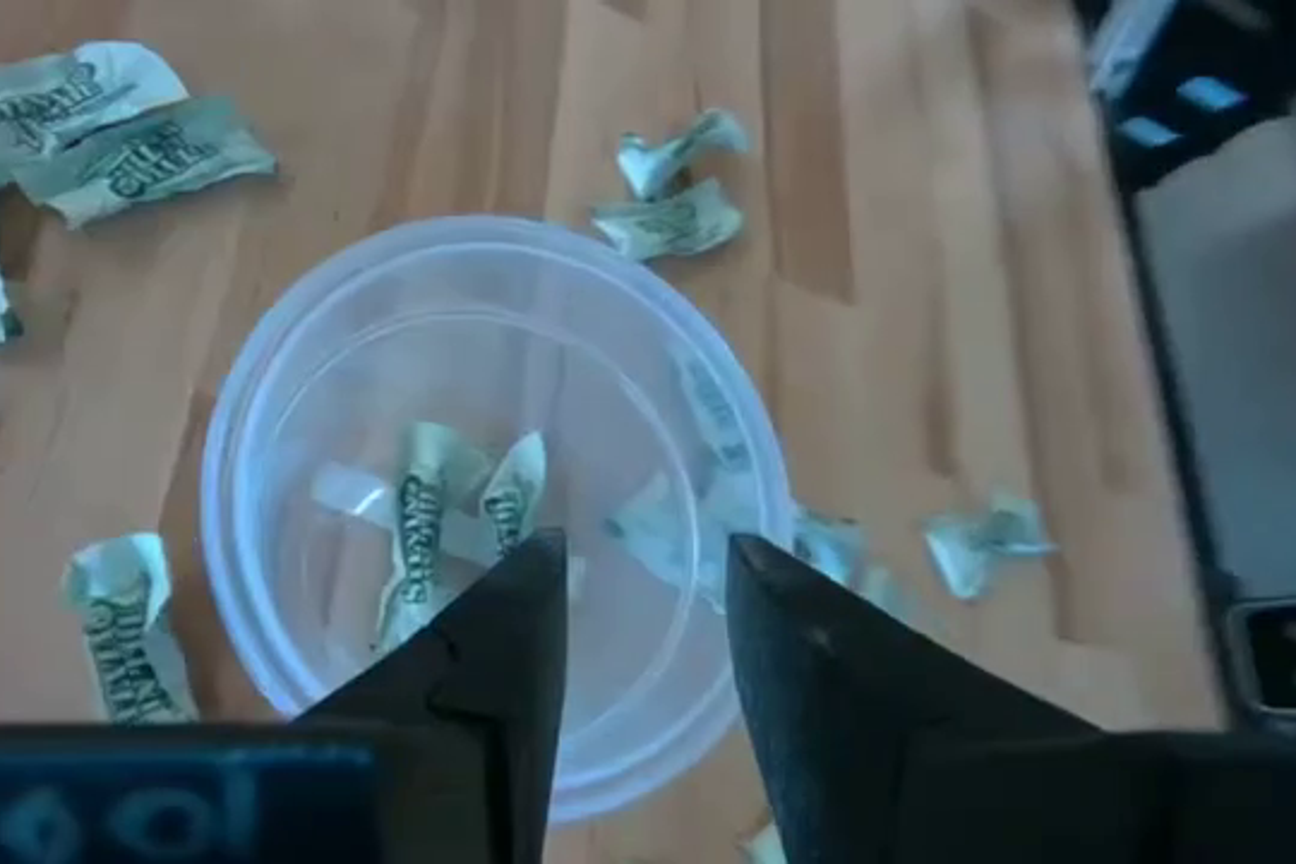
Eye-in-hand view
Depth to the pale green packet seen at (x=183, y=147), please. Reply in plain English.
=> 21.7 centimetres or so.
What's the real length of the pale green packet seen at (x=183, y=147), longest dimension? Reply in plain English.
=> Maybe 6.0 centimetres.
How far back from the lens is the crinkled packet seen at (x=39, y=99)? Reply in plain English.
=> About 20.6 centimetres from the camera.
